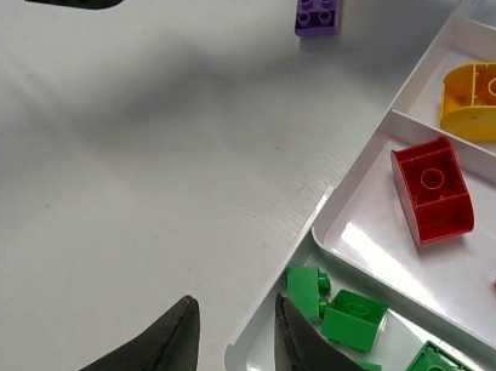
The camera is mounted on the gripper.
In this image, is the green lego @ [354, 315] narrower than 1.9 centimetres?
No

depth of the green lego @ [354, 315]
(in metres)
It's roughly 0.287 metres from the lens.

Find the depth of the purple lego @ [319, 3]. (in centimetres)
The purple lego @ [319, 3] sits about 36.4 centimetres away.

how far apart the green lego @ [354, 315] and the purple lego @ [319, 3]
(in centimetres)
The distance is about 24.4 centimetres.

